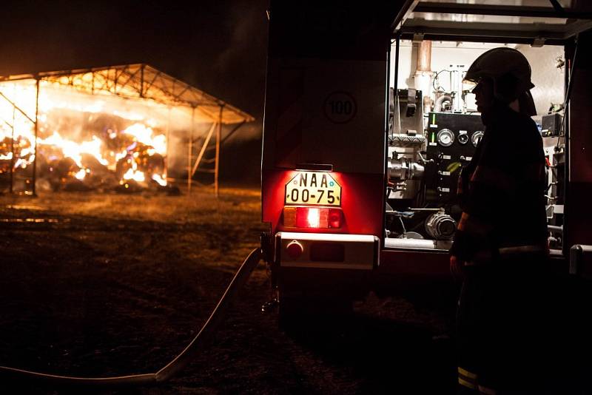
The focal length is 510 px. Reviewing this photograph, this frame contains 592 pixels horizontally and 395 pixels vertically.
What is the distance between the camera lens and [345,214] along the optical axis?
3779 mm

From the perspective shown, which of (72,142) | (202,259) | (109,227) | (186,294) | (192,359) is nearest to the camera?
(192,359)

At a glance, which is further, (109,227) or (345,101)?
(109,227)

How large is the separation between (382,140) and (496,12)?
1132mm

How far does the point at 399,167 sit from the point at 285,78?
60.5 inches

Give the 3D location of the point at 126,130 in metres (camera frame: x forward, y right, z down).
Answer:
(22.39, -7.42, -2.94)

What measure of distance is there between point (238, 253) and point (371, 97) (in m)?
6.14

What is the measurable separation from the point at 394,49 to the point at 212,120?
17504mm

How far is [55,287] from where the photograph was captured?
6195mm

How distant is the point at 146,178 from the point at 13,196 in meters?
5.79

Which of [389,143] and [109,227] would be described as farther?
[109,227]

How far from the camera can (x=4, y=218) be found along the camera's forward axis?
1206 cm

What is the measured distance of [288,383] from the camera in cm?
359

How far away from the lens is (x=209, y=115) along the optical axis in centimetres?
2152

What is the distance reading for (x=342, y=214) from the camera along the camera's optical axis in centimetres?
378

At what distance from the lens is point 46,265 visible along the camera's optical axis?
7406 mm

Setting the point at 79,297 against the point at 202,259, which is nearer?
the point at 79,297

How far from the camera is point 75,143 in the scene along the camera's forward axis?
21094mm

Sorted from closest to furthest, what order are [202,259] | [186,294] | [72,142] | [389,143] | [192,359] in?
[192,359], [389,143], [186,294], [202,259], [72,142]

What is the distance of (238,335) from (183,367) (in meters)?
1.28

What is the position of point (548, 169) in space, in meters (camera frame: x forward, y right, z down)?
(5.15, 2.55, -0.28)

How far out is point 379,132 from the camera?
3760 millimetres

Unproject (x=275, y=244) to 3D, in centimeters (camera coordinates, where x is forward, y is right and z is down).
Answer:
(366, -15, 34)
